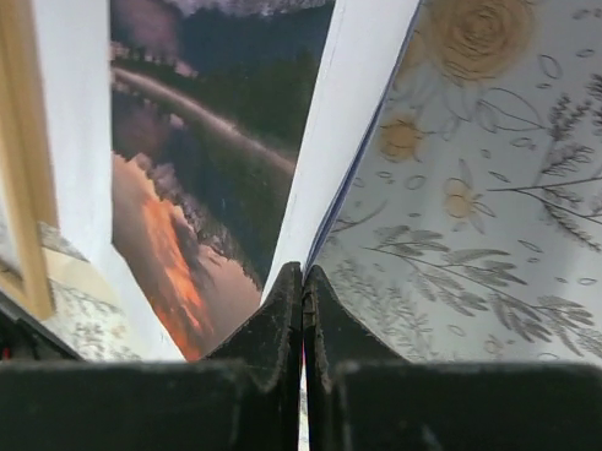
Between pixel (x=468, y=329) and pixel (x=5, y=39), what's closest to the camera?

Pixel (x=468, y=329).

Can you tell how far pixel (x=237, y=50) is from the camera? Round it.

25 cm.

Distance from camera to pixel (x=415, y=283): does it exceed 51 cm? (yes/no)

No.

